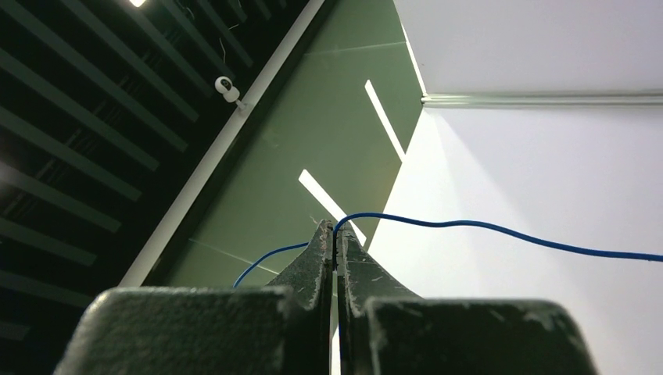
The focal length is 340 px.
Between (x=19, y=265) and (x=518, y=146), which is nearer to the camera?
(x=518, y=146)

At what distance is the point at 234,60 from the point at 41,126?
0.871 metres

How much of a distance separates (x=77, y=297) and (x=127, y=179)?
19.07 inches

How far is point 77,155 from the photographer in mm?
1249

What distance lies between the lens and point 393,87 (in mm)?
1375

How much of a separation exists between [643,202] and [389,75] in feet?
3.232

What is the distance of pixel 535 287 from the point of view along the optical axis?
0.697 meters

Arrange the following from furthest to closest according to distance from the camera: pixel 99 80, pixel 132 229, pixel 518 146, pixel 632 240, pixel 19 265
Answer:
pixel 132 229 → pixel 99 80 → pixel 19 265 → pixel 518 146 → pixel 632 240

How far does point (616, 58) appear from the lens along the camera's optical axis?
2.392ft

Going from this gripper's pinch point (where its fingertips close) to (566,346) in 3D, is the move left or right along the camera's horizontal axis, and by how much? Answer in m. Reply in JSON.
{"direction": "right", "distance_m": 0.021}

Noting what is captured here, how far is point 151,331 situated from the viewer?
33 mm

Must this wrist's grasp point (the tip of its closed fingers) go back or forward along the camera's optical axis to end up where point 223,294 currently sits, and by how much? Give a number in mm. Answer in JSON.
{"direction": "back", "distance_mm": 106}

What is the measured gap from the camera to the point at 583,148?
2.605 ft

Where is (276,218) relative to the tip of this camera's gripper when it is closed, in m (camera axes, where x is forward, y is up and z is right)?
(1.123, -0.096, -0.228)

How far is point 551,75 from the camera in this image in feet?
2.711

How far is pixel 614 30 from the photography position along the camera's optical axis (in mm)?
684

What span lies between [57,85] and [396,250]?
129.3 cm

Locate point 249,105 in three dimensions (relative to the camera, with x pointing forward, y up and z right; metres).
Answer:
(1.687, 0.412, -0.436)

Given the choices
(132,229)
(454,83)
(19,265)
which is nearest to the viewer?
(454,83)

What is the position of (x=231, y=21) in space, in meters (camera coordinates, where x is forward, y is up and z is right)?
(1.692, 0.838, -0.531)

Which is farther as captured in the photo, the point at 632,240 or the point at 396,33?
the point at 396,33

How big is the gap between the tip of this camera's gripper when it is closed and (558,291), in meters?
0.715

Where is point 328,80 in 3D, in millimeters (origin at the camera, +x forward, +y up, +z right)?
(1613, 513, -40)

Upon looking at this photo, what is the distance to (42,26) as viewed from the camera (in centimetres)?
113.0

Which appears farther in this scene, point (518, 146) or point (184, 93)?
point (184, 93)

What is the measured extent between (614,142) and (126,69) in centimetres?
163.7

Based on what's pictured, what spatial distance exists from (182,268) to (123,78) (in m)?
0.800
